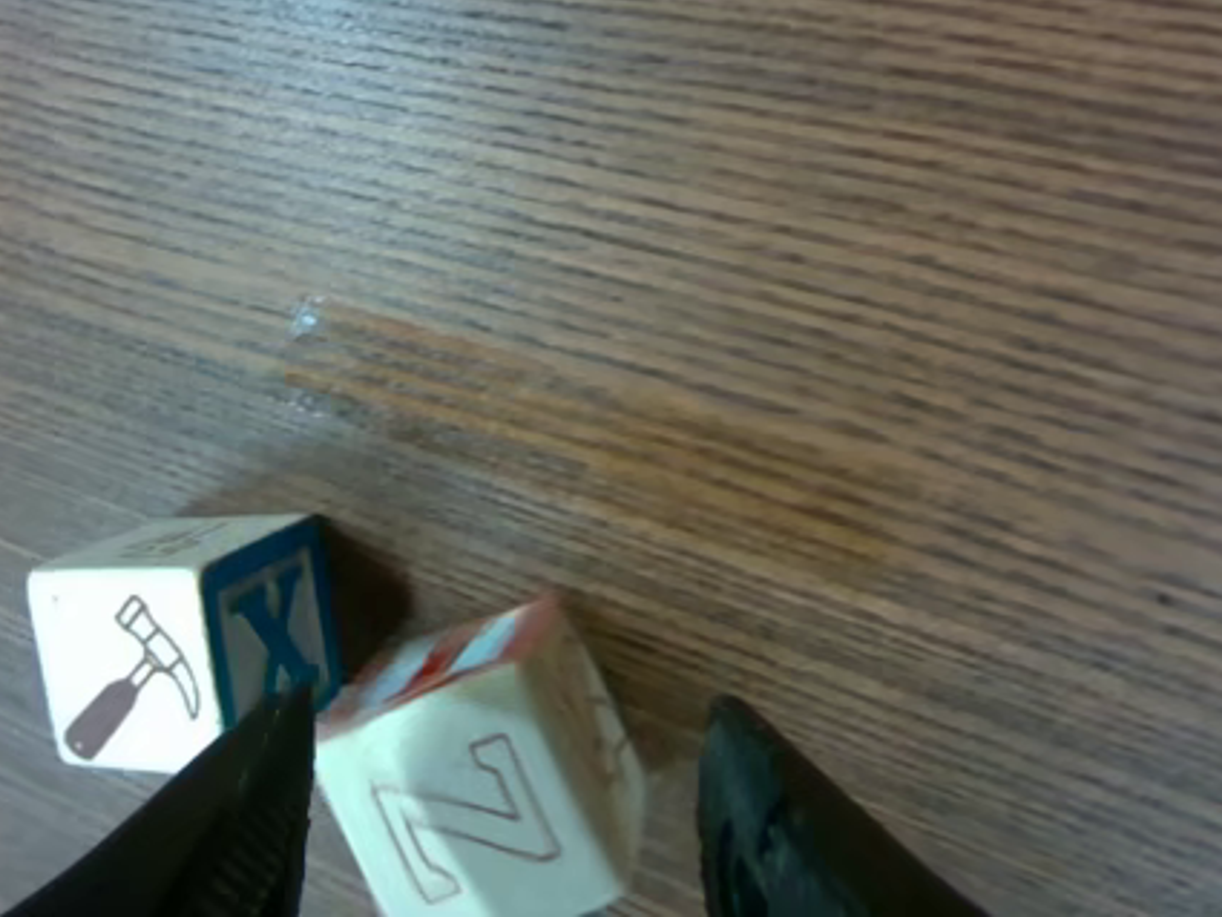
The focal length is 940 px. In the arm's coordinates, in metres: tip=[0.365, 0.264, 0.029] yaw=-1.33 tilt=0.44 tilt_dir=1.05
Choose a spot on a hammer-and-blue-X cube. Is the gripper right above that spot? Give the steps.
Hammer-and-blue-X cube: pixel (179, 613)
Spot straight below the gripper: (549, 674)
Gap right in the picture ≈ -0.048 m
Gap up in the picture ≈ 0.003 m
Picture right, in the arm's axes = (cos(yaw), sin(yaw)) = (cos(-1.33), sin(-1.33)) = (0.238, -0.971)
Picture up, in the arm's axes = (-sin(yaw), cos(yaw)) = (0.971, 0.238)
Move = gap right × picture right + gap up × picture up = -0.048 × (0.238, -0.971) + 0.003 × (0.971, 0.238) = (-0.009, 0.047) m
Goal = tip + move = (0.365, 0.264) + (-0.009, 0.047) = (0.356, 0.311) m
Length of the move = √((-0.009)² + 0.047²) = 0.048 m
Lined up (within 0.02 m)? 0.048 ≥ 0.02, so no
